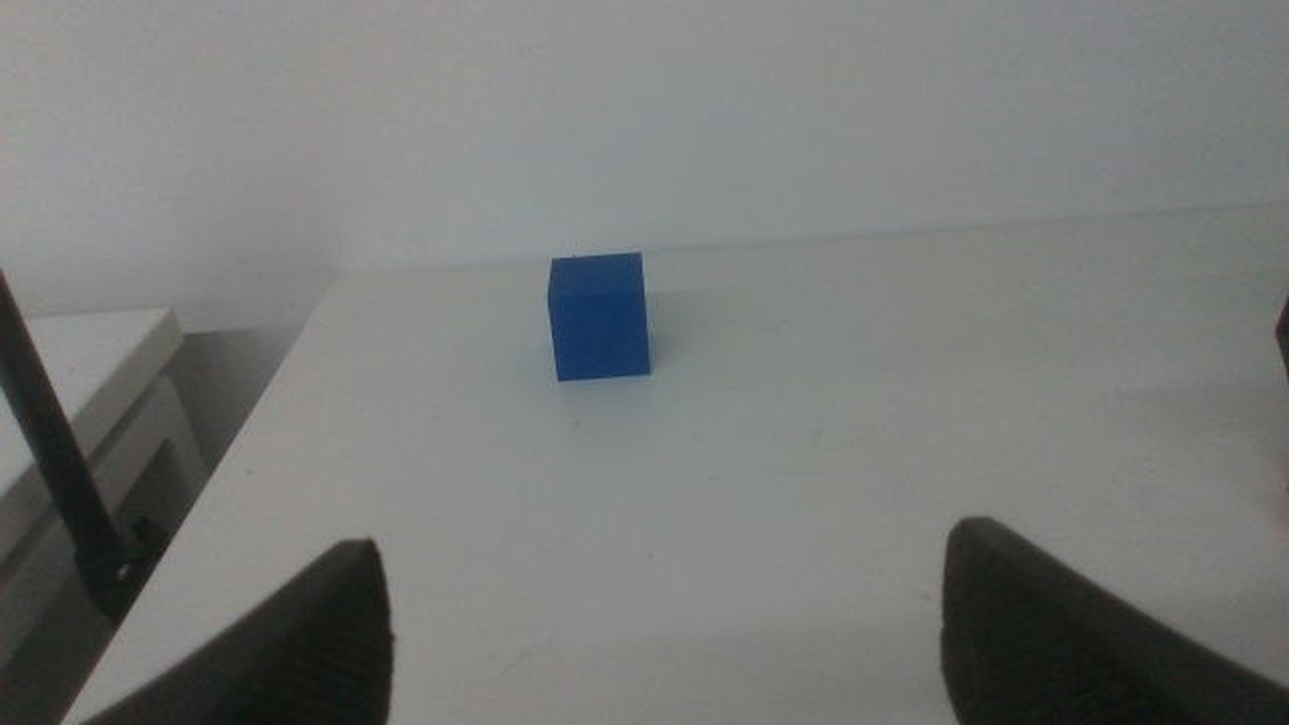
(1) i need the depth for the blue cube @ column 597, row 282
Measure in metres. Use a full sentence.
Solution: The camera sees the blue cube @ column 597, row 282 at a depth of 0.478 metres.
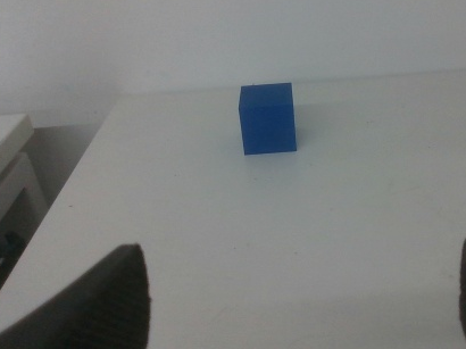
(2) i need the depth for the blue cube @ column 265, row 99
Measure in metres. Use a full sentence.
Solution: The camera sees the blue cube @ column 265, row 99 at a depth of 0.480 metres.
